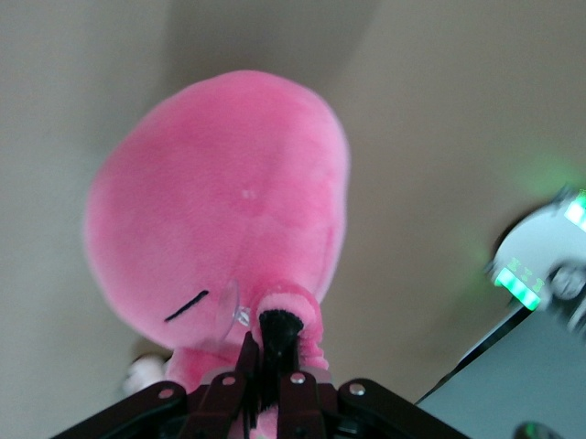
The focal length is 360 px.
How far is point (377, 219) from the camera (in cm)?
50.1
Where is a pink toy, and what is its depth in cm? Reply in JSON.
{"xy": [216, 212], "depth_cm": 18.0}
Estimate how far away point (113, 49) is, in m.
0.304
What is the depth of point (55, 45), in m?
0.292
